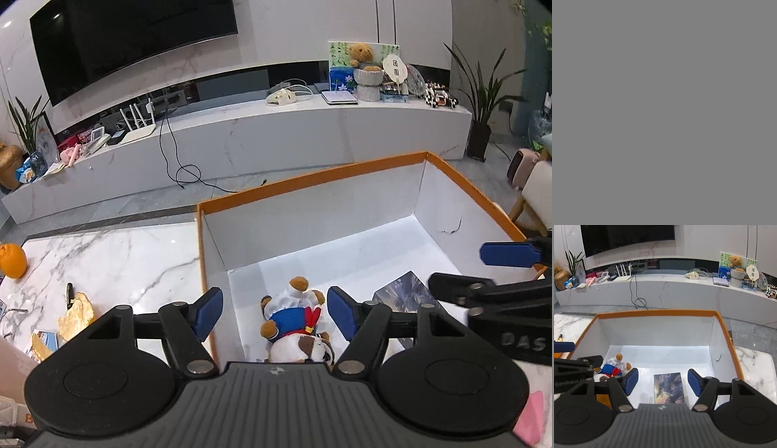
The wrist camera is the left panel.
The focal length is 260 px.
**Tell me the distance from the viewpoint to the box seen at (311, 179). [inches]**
9.2 inches.

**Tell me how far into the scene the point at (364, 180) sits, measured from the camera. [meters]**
0.251 meters.

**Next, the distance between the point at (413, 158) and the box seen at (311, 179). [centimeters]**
12.3 centimeters.

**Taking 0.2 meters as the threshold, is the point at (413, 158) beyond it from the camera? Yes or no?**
Yes.

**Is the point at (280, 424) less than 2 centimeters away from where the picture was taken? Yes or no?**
No.

